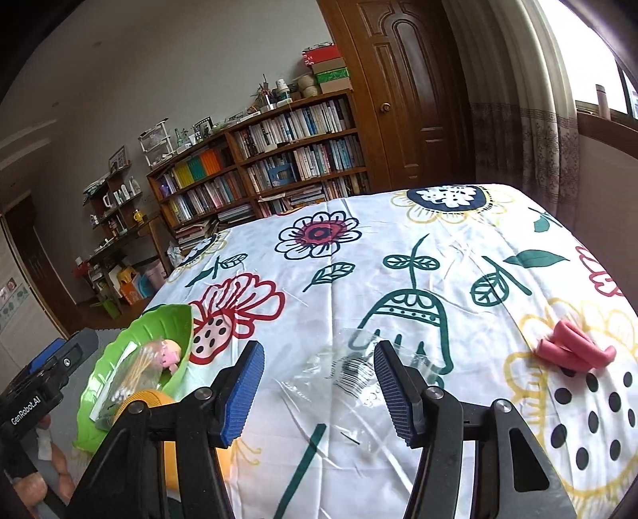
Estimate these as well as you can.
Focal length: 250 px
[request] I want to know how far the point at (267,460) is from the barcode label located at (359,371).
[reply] ~4.2in
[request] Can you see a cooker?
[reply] no
